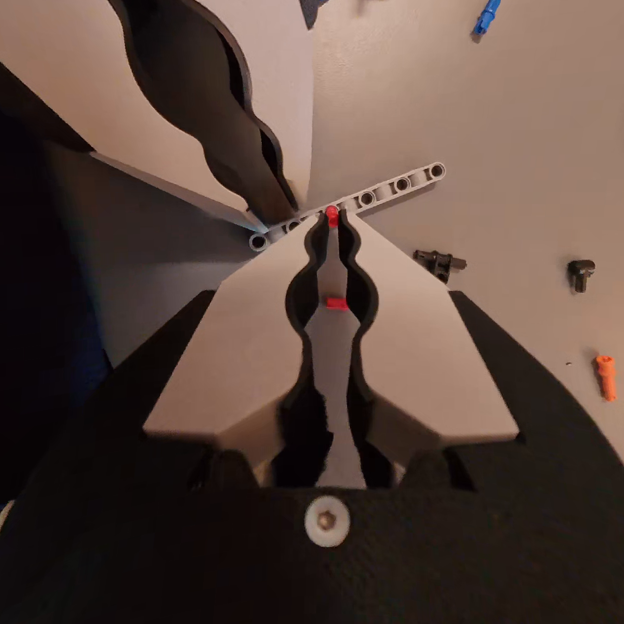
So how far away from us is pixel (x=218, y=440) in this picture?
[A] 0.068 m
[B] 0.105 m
[A] 0.068 m
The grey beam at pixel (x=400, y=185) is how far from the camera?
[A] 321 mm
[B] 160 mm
[B] 160 mm
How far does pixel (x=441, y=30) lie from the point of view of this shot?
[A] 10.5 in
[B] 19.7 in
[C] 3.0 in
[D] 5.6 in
[D] 5.6 in
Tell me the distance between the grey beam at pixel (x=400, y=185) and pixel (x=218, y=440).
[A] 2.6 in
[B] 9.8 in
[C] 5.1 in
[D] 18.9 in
[C] 5.1 in
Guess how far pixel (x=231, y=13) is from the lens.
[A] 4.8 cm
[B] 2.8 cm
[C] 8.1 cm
[C] 8.1 cm
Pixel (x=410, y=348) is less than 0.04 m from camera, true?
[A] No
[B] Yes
[A] No
